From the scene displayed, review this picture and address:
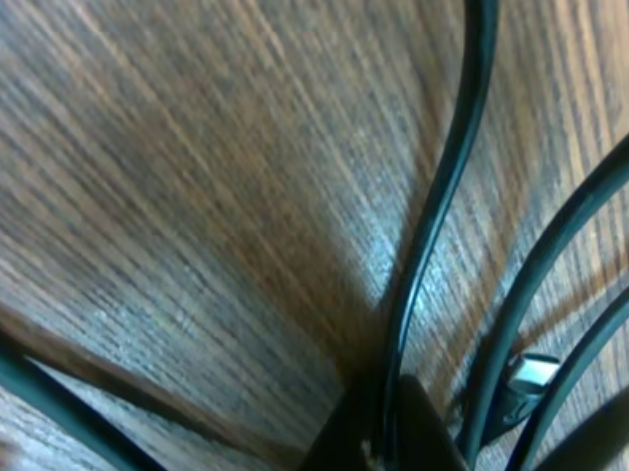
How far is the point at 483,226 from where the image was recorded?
0.08 m

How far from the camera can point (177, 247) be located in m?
0.07

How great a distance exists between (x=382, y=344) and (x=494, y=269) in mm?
24

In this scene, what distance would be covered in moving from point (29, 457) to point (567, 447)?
0.12 meters

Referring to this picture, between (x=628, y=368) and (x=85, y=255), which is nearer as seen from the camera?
(x=85, y=255)

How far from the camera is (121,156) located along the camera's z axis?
0.215 feet

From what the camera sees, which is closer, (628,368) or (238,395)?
(238,395)

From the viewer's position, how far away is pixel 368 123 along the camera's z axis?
0.228 ft

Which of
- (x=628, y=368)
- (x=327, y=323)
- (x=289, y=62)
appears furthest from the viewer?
(x=628, y=368)

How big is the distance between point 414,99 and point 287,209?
23 millimetres

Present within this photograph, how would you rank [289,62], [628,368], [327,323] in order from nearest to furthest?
[289,62] → [327,323] → [628,368]

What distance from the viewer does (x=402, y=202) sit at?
0.255 feet

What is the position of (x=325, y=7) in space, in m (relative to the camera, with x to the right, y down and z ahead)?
(0.001, -0.027, 0.060)

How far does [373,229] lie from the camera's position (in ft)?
0.26

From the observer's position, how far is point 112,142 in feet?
0.21

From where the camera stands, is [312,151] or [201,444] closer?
[312,151]

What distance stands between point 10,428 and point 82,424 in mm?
10

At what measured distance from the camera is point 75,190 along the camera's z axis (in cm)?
6.7

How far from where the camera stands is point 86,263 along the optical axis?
0.07 metres

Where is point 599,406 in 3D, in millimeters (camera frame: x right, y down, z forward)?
(74, 45, 126)

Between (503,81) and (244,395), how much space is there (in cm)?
6.7

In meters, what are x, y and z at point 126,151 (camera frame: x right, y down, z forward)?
(-0.022, -0.010, 0.065)
